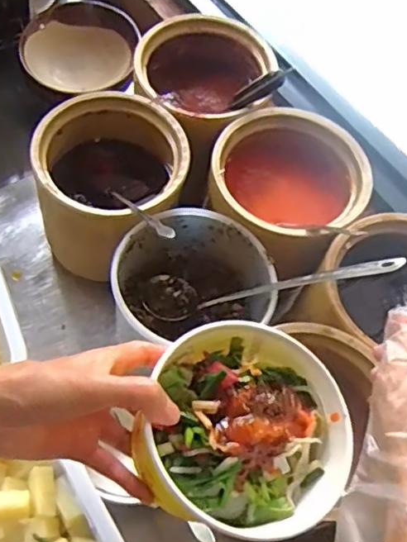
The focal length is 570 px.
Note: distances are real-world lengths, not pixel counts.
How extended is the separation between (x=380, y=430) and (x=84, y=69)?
2.071 feet

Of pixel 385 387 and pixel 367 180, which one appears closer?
pixel 385 387

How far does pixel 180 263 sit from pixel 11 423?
1.186 ft

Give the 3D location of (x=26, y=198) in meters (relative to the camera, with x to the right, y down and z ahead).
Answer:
(-0.238, -0.097, 0.744)

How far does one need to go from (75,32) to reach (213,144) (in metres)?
0.353

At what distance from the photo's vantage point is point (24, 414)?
309 millimetres

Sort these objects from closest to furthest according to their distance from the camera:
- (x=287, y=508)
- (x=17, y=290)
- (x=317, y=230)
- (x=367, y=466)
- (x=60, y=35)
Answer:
(x=287, y=508) → (x=367, y=466) → (x=317, y=230) → (x=17, y=290) → (x=60, y=35)

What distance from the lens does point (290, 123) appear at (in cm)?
65.2

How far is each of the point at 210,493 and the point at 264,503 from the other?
36 millimetres

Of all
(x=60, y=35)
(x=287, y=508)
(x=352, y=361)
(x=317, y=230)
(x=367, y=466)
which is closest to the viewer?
(x=287, y=508)

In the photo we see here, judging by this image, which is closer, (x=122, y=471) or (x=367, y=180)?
(x=122, y=471)

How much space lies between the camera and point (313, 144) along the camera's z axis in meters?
0.710

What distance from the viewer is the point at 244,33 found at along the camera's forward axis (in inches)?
28.51

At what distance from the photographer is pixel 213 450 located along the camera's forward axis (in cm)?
34.0

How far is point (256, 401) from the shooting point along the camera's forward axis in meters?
0.367

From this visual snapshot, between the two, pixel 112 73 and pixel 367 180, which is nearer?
pixel 367 180

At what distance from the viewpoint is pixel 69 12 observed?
81.5cm

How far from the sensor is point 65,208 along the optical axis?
1.842ft

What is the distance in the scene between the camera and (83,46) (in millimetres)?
818

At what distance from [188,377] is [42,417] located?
98 mm

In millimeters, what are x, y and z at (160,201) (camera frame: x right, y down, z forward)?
(-45, -70, 575)

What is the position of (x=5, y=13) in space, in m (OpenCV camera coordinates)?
(-0.279, -0.362, 0.780)

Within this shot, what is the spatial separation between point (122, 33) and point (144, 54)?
0.209m
